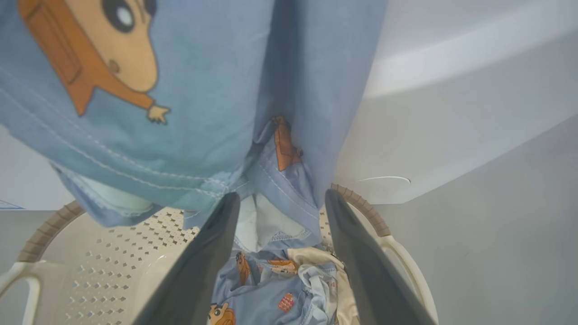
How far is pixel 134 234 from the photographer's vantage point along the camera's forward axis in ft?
0.694

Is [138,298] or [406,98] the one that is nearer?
[406,98]

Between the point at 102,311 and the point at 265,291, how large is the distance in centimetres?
15.1

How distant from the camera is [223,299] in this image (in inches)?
9.23

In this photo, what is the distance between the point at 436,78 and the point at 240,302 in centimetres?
26.5

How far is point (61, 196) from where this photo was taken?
0.667 feet

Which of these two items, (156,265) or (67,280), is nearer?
(67,280)

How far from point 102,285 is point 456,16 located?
12.66 inches

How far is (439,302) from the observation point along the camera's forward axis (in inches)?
11.63

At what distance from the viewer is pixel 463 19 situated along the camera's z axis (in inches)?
3.91

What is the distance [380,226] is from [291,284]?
0.377 ft

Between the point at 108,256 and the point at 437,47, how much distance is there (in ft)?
0.965

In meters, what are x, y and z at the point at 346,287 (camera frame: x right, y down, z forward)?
(0.060, 0.134, 0.222)

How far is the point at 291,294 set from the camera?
23.1 centimetres

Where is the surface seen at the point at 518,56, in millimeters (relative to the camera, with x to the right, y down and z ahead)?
(123, -53, 110)

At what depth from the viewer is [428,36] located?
0.106 metres

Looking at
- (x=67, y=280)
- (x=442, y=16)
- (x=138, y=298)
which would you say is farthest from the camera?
(x=138, y=298)

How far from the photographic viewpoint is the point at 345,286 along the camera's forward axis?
22.2cm

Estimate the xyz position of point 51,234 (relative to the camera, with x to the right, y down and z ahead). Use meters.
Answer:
(-0.159, 0.053, 0.140)

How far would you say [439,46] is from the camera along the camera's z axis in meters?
0.110

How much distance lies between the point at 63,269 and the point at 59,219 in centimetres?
4.4

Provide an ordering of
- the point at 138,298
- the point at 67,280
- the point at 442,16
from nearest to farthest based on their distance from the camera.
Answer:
1. the point at 442,16
2. the point at 67,280
3. the point at 138,298

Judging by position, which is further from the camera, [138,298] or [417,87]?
[138,298]
